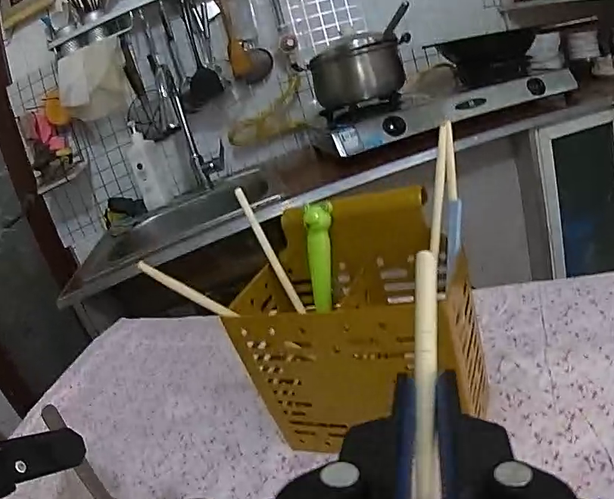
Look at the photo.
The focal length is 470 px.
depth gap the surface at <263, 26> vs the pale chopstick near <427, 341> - 1252 millimeters
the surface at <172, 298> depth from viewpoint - 1092 millimeters
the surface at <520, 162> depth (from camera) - 1121 millimeters
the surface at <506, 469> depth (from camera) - 72 millimeters
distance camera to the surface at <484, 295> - 439 millimeters
